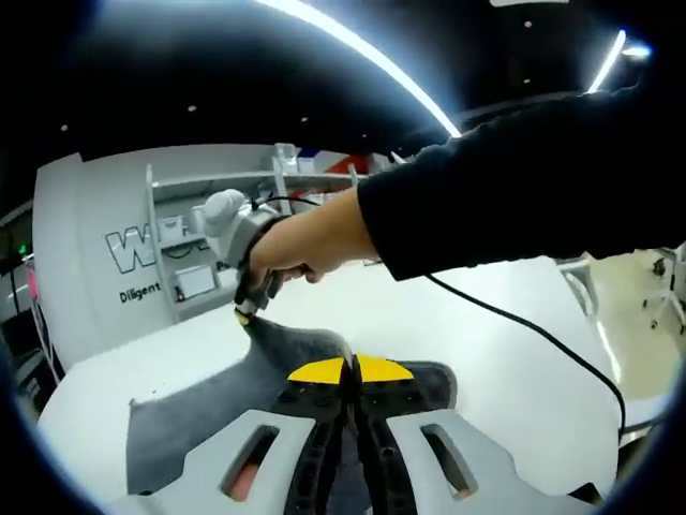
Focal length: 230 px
larger camera distance the white table at (503, 353) or point (526, 287):
Point (526, 287).
larger camera distance point (468, 420) or point (403, 115):
Point (403, 115).
larger camera distance point (292, 312) or point (178, 368):
Point (292, 312).
